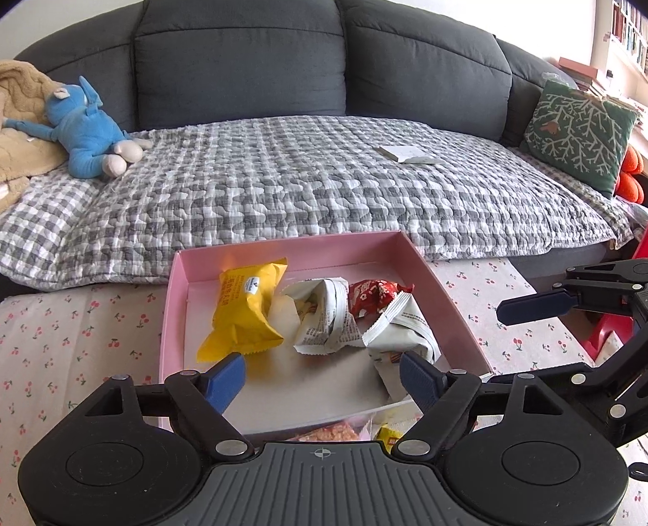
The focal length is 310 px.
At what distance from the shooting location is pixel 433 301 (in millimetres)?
295

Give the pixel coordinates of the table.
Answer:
(52, 327)

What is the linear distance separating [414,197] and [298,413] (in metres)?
0.305

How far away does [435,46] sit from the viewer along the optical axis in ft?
2.368

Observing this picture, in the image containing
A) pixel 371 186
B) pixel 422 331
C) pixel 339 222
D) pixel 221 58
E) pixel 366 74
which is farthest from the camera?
pixel 366 74

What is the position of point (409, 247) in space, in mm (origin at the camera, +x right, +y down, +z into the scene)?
(94, -18, 334)

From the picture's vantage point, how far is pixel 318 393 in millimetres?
238

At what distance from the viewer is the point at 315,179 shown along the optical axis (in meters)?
0.401

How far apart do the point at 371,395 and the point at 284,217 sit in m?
0.222

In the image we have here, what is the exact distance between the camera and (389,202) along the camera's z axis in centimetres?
38.9

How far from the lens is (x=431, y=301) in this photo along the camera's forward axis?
299 mm

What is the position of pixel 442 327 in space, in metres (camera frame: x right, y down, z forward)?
(0.115, 0.061, 0.281)

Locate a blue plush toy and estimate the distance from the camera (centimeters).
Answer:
[87, 127], 44.8 centimeters

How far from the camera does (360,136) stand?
0.604 meters

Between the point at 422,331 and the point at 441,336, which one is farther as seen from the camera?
the point at 441,336

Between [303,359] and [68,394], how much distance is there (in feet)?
0.776

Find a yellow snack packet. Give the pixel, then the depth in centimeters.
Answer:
(244, 311), 23.9 centimeters

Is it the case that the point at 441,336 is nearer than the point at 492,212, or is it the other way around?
the point at 441,336

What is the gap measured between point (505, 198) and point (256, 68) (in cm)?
63.1

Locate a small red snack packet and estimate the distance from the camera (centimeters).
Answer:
[373,296], 28.6 centimeters

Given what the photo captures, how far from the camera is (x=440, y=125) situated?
0.822 meters

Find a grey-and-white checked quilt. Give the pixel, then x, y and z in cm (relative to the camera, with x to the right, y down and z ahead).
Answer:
[302,186], at (-2.7, -9.9, 39.3)

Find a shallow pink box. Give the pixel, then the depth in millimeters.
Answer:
[173, 294], 258 millimeters
